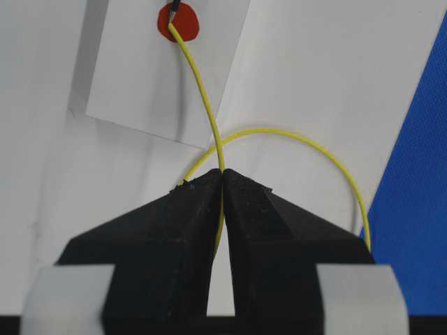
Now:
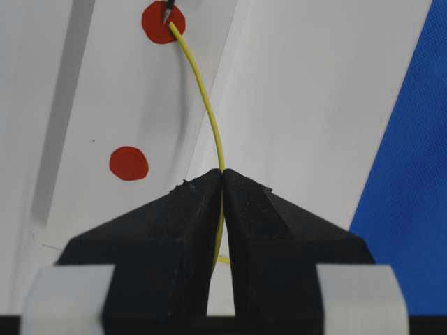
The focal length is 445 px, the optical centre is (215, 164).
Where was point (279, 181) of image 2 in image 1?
[332, 57]
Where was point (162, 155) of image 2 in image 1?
[213, 13]
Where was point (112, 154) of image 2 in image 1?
[160, 11]
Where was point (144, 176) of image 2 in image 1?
[194, 37]
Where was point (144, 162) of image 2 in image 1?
[194, 21]
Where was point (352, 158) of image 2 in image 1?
[409, 33]
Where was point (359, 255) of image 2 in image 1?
on the gripper
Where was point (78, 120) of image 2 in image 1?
out of view
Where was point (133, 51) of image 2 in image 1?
out of view
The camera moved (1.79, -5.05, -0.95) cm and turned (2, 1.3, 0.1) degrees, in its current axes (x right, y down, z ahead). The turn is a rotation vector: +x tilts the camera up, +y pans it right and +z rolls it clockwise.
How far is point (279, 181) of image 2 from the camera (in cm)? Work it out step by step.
In image 1: (332, 57)
Lens distortion: small
With the camera's turn undone = (332, 57) rotated by (-2, -1.3, -0.1) degrees = (320, 74)
Parallax in y = 74 - 181 = -107 px
Pixels from centre = 74 - 164 = -90 px
Depth = (focal length * move down - pixels from centre * move ahead) / parallax = (445 * (-5.05) - (-90) * (-0.95)) / (-107) = (-2247.25 - 85.5) / (-107) = -2332.75 / (-107) = 21.8 cm
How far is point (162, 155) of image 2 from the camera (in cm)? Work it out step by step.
In image 1: (213, 13)
Lens distortion: small
With the camera's turn undone = (213, 13) rotated by (-2, -1.3, -0.1) degrees = (203, 30)
Parallax in y = 30 - 155 = -125 px
Pixels from centre = 30 - 164 = -134 px
Depth = (focal length * move down - pixels from centre * move ahead) / parallax = (445 * (-5.05) - (-134) * (-0.95)) / (-125) = (-2247.25 - 127.3) / (-125) = -2374.55 / (-125) = 19.0 cm
